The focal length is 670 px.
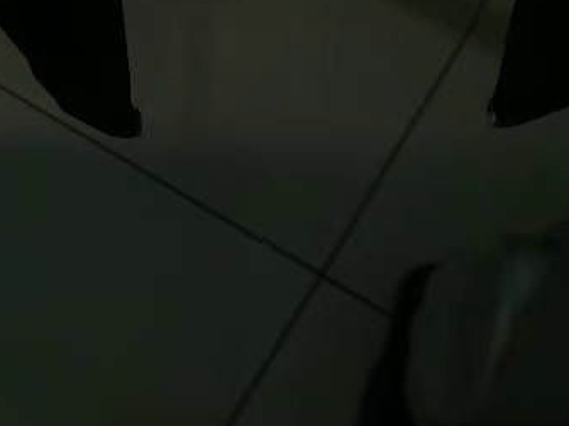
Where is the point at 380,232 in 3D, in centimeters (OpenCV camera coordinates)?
(8.5, 1.7, 60.5)

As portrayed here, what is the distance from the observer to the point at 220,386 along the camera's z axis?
1.865 ft

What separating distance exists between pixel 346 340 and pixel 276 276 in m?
0.082

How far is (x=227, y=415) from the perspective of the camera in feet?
1.839

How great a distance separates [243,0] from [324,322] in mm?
336

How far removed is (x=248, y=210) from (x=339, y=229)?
0.085m

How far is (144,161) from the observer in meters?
0.640

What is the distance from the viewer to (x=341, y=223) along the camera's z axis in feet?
2.004

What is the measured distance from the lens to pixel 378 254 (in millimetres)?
599

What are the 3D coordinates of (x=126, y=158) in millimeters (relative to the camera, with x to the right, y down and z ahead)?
(-152, -53, 640)

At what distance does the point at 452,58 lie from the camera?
0.652 m

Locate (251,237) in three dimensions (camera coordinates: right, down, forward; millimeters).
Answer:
(-30, 22, 611)

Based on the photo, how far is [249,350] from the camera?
0.577 meters

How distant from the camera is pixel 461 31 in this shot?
66.0 cm

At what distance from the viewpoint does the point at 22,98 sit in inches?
26.38
